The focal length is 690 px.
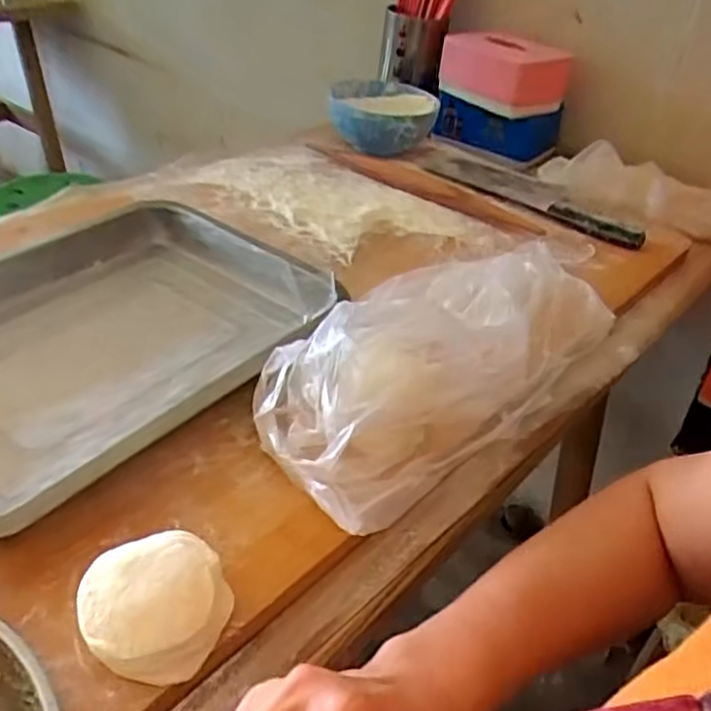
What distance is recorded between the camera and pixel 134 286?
60.8 centimetres

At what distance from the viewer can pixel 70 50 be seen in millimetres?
1658

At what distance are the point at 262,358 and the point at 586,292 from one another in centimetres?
29.5

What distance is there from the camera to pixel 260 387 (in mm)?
486

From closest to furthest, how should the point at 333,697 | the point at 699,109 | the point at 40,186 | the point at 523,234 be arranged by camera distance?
the point at 333,697 < the point at 523,234 < the point at 699,109 < the point at 40,186

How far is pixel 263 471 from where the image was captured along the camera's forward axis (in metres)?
0.457

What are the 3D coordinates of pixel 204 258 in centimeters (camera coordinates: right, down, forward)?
(-14.0, -9.0, 64.2)

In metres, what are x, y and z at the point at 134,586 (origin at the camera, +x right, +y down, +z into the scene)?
(-0.106, 0.111, 0.331)

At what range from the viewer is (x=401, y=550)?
0.440 meters

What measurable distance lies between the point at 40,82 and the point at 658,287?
158.9 centimetres

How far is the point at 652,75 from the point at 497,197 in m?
0.239

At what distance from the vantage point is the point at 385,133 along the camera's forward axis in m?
0.847

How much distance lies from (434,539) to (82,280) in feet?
1.227

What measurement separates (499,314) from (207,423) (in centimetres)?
23.6

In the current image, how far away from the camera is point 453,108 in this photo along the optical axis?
3.052ft

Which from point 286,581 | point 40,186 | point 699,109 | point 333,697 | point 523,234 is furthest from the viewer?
point 40,186

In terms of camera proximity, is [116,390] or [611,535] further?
[116,390]

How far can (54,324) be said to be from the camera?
1.811ft

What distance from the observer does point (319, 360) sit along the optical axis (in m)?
0.446

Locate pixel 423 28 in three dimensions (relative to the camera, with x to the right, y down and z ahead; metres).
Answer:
(0.094, -0.453, 0.959)

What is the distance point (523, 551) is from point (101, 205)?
0.556m

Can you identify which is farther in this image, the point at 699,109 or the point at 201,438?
the point at 699,109

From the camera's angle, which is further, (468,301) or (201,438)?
(468,301)
